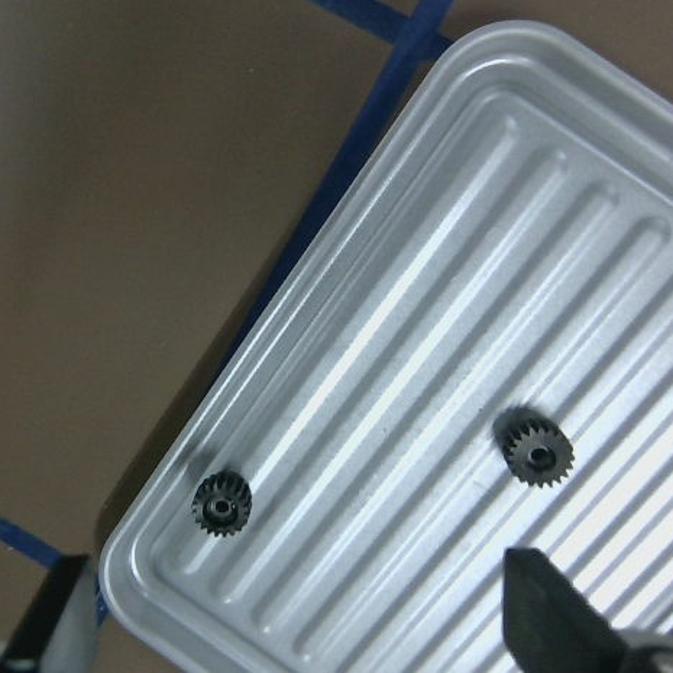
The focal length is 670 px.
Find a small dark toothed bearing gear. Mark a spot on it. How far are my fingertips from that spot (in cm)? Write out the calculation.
Where the fingertips would meet: at (294, 568), depth ≈ 16.0 cm
Small dark toothed bearing gear: at (223, 495), depth ≈ 24.8 cm
Forward = object depth - fingertip depth = 24.8 - 16.0 = 8.8 cm
Right of the fingertips ≈ -2.0 cm
Down from the fingertips ≈ 0.5 cm
Total distance = √(forward² + right² + down²) = √(8.8² + (-2.0)² + 0.5²) = 9.0 cm
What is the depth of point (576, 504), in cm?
23.9
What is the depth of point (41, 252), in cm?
25.6
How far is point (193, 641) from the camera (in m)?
0.267
